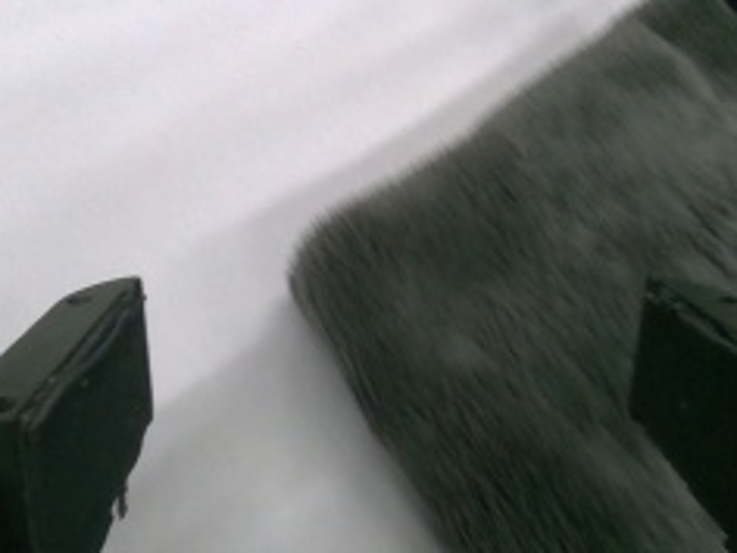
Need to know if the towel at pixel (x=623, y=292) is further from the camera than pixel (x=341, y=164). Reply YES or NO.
NO.
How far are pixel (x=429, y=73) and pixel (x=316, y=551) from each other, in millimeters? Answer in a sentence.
The segment joining pixel (x=429, y=73) and pixel (x=316, y=551) has a length of 127 mm.
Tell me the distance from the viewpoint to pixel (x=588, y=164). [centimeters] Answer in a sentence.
Relative to the camera, pixel (x=588, y=164) sits at a depth of 15.2 cm.
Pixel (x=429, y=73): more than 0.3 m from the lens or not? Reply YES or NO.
NO.
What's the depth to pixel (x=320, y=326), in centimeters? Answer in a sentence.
The z-distance from the camera to pixel (x=320, y=326) is 13.4 cm.
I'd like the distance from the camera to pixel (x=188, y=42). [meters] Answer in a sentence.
From the lens, pixel (x=188, y=42) is about 0.174 m away.
